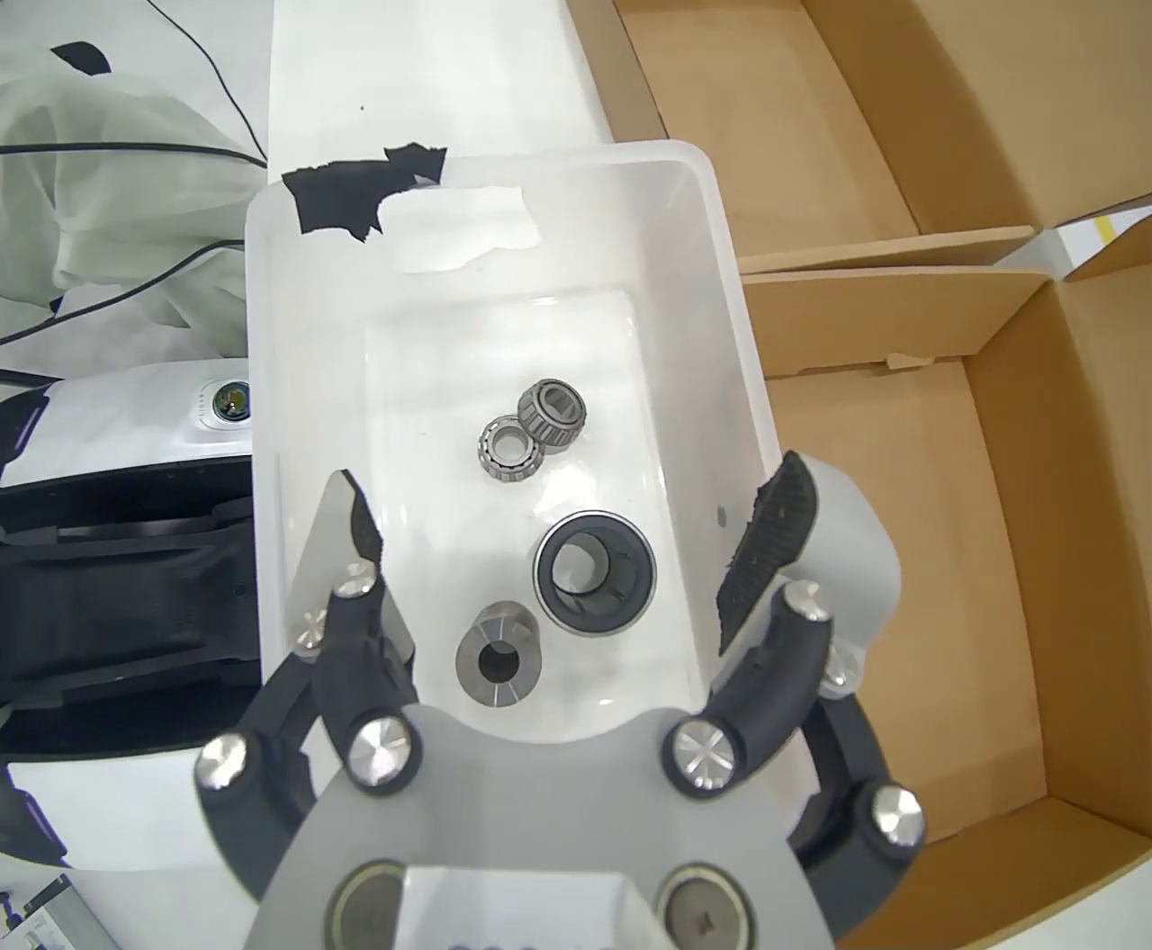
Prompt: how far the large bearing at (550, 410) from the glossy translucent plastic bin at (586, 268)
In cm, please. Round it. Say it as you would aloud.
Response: nine centimetres

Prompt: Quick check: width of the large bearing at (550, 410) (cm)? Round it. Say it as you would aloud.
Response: four centimetres

